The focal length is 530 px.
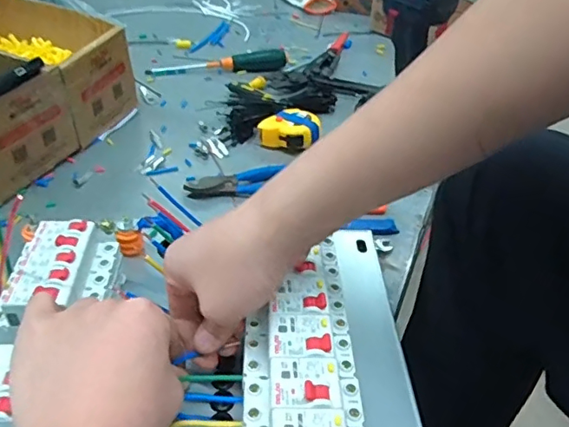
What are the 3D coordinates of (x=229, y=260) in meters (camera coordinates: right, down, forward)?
(-0.034, 0.029, 0.329)

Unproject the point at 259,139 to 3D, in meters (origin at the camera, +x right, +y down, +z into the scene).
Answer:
(-0.033, -0.098, 0.704)

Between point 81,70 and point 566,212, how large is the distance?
54.5cm

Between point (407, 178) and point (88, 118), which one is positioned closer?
point (407, 178)

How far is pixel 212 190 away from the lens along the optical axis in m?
0.62

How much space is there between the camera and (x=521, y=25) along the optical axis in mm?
281

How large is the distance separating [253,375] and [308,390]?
2.01 inches

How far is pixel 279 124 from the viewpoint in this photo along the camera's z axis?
0.69 metres

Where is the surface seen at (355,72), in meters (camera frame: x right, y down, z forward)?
(0.122, -0.244, 0.923)

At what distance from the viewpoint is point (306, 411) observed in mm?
319

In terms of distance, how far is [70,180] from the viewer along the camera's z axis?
2.048 feet

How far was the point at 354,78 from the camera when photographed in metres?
0.90

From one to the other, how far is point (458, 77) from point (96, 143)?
524 mm

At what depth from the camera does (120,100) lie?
28.18 inches

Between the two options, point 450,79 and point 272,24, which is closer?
point 450,79

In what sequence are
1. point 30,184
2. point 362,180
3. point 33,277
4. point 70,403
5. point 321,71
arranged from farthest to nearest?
point 321,71
point 30,184
point 33,277
point 362,180
point 70,403

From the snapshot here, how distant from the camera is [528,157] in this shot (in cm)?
41.2

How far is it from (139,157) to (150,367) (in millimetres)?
416

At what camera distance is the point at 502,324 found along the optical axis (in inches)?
18.11

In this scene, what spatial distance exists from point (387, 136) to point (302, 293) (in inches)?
5.56

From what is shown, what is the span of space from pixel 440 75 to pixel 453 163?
0.182 feet

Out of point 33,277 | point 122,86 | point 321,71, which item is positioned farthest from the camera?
point 321,71

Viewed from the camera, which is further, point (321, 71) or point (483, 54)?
point (321, 71)
